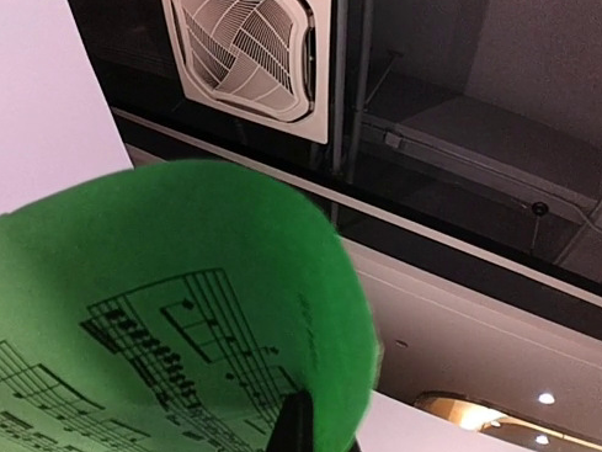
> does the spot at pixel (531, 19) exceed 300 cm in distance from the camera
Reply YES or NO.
NO.
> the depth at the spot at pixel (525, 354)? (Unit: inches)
100.2 in.
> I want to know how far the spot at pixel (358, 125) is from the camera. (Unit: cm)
217.4 cm.
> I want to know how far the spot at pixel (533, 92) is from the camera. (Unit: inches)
81.3 in.
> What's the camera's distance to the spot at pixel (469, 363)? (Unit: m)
2.985 m.
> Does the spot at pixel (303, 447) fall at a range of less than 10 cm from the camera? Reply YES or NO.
YES.
